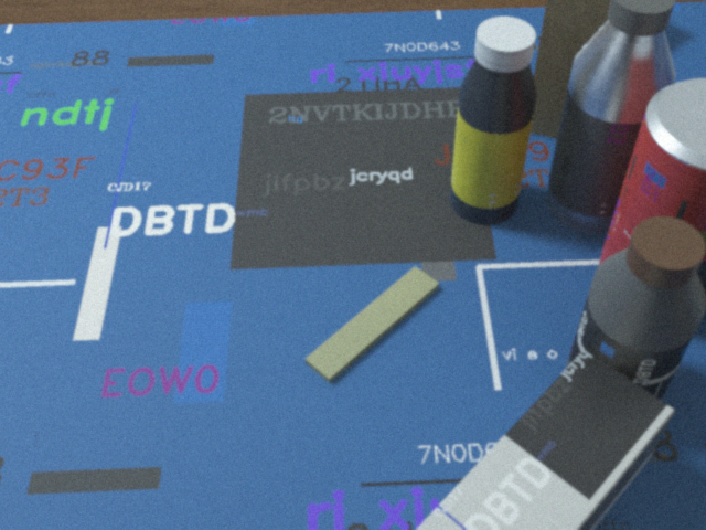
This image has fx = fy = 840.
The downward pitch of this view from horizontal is 50 deg.
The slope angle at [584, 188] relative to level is 90 deg.
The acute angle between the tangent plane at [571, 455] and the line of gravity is 90 deg.
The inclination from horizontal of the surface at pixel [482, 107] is 72 deg.
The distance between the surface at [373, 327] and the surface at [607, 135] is 162 mm.
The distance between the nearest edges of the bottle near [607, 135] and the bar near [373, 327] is 91 mm.
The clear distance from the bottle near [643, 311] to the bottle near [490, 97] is 98 mm.
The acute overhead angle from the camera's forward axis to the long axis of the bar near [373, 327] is 46 deg.
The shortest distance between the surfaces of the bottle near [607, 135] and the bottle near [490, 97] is 17 mm.
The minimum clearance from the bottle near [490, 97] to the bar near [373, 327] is 51 mm.
